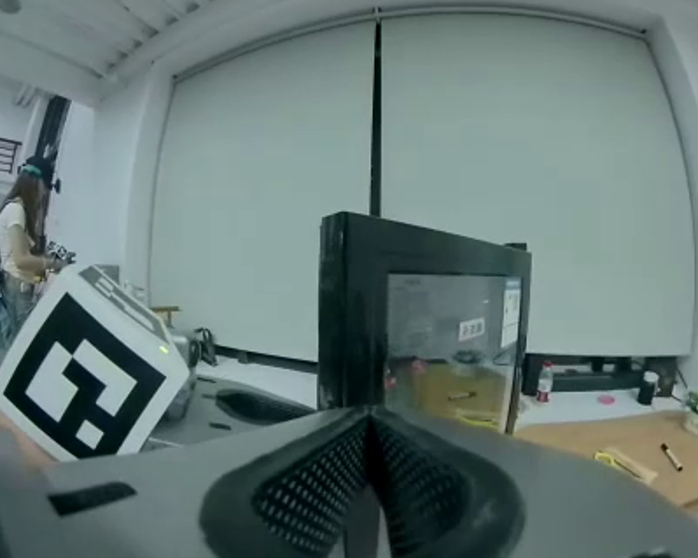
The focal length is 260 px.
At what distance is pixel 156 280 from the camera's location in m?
1.766

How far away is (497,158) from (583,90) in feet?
2.195

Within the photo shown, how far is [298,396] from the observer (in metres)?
1.265

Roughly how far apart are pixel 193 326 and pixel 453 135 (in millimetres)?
1964

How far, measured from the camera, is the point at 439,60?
1104 mm

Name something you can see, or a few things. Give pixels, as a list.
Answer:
- fridge (422, 326)

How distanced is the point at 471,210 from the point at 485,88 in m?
0.664

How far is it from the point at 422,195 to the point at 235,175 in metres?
1.105

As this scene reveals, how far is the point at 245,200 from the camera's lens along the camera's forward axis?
1.478 m

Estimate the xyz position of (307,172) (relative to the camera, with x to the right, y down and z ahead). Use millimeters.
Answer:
(-232, -570, 1356)

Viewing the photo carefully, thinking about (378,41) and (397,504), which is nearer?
(397,504)

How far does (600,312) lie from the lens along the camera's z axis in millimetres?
956

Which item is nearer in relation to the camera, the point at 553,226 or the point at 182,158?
the point at 553,226

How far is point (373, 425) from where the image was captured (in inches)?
4.07

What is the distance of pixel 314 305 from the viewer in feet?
4.616

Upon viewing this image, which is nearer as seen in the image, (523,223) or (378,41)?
(523,223)

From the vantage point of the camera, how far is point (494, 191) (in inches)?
42.92

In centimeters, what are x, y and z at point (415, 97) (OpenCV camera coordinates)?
(32.7, -94.2, 116.7)
